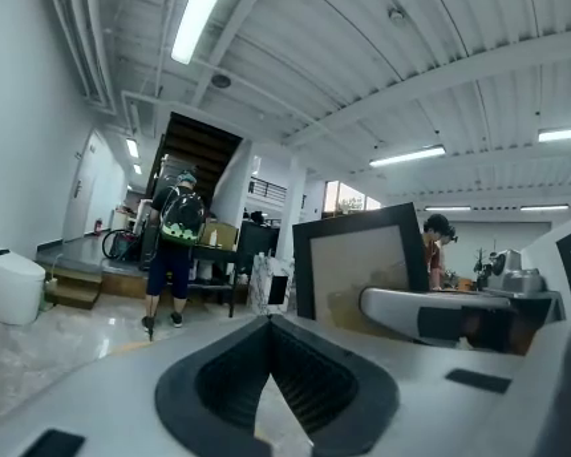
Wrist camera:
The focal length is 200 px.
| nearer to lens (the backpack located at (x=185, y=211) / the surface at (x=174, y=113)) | the backpack located at (x=185, y=211) |
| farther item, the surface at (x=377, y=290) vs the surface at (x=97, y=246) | the surface at (x=97, y=246) |
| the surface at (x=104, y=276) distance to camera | 1.8 m |
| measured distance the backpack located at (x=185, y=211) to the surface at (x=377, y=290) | 1.6 m |
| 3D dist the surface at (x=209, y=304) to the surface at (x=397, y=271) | 2.8 m |
